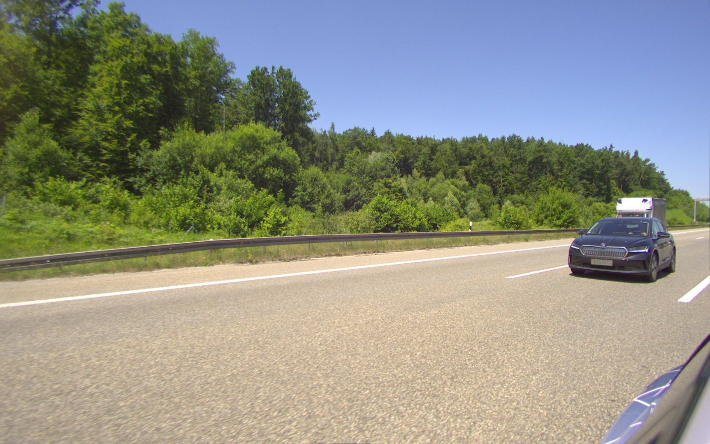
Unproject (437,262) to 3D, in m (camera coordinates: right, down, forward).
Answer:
(2.95, 1.47, 12.46)

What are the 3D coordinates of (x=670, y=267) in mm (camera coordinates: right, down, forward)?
(9620, 1439, 11020)

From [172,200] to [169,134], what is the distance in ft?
55.4

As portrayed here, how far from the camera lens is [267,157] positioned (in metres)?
41.6

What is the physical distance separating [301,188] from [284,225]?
2291 centimetres

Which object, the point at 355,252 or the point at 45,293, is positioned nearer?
the point at 45,293

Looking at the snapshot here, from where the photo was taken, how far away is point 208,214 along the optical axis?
2670 centimetres

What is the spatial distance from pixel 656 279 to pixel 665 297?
2.61 meters

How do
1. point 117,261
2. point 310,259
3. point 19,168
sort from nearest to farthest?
point 117,261
point 310,259
point 19,168

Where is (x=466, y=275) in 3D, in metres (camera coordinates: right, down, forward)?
(3.07, 1.47, 9.72)

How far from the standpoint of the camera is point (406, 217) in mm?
33714

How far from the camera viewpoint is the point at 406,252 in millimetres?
16385

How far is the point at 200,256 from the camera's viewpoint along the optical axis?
1189 centimetres

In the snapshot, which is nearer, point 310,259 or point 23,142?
point 310,259

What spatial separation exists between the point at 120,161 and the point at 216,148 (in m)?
10.9

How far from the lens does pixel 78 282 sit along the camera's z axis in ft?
27.9

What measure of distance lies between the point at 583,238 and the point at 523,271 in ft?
5.89

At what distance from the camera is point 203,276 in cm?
933

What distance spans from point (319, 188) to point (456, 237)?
102ft

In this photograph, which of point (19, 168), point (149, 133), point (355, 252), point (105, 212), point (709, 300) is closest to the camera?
point (709, 300)

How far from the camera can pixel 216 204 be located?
96.5ft

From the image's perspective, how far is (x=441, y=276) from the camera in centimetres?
951

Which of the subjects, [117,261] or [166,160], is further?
[166,160]
